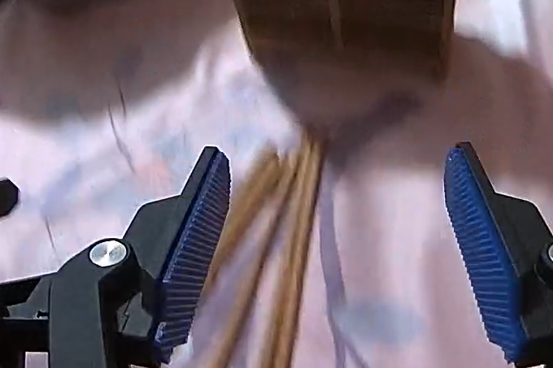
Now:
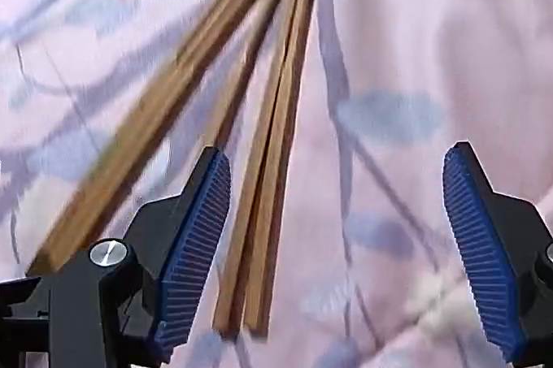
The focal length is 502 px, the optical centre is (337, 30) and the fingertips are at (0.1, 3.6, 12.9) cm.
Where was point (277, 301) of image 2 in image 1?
out of view
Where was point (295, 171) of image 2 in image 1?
[299, 366]
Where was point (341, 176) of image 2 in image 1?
out of view
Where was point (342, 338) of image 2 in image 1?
out of view
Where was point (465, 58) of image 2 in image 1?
[448, 271]
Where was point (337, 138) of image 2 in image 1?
[333, 341]
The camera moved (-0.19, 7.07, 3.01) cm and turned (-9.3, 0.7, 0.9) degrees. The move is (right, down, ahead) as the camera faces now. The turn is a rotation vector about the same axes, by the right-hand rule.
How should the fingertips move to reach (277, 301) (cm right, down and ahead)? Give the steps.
Same point in image 1: out of view, so can't triangulate
Depth ≈ 16.2 cm
Right of the camera ≈ -2.2 cm
Down from the camera ≈ 9.8 cm
Offset = (right, down, depth) - fingertips = (-2.2, 9.8, 16.2) - (0.1, 3.6, 12.9) = (-2.3, 6.2, 3.3) cm
If I closed now, would that point be between the fingertips? no
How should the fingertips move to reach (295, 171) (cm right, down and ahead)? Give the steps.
Same point in image 1: (299, 366)
Lens distortion: too large to triangulate
Depth ≈ 19.4 cm
Right of the camera ≈ -1.7 cm
Down from the camera ≈ 5.6 cm
Offset = (right, down, depth) - fingertips = (-1.7, 5.6, 19.4) - (0.1, 3.6, 12.9) = (-1.8, 2.0, 6.5) cm
If I closed now, would that point be between the fingertips? no
